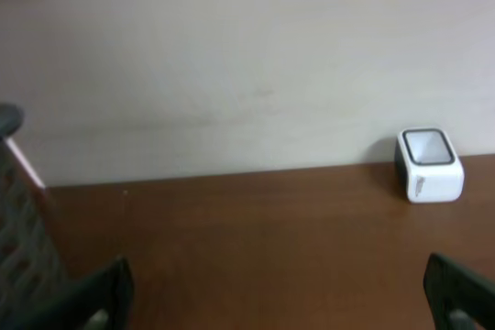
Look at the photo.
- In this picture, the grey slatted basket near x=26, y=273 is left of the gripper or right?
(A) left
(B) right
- (A)
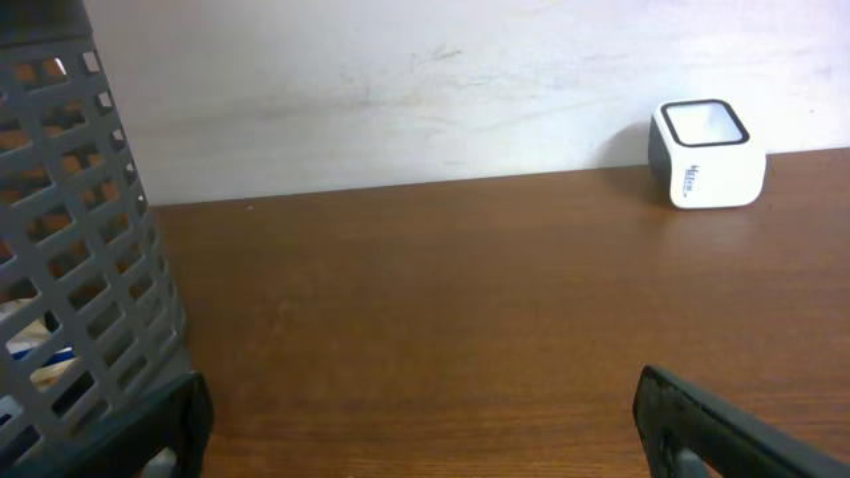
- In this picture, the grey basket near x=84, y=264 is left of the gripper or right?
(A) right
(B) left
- (B)
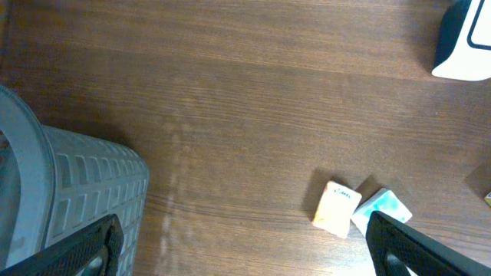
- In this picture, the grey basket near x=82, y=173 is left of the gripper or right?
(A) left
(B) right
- (A)
